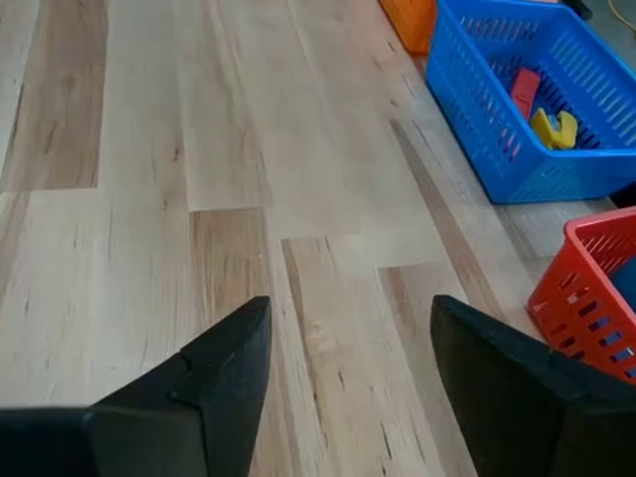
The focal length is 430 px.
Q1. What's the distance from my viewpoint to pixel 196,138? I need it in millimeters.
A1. 249 mm or so.

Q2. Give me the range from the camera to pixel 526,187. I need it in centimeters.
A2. Approximately 24.6 cm.

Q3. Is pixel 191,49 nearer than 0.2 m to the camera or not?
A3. No

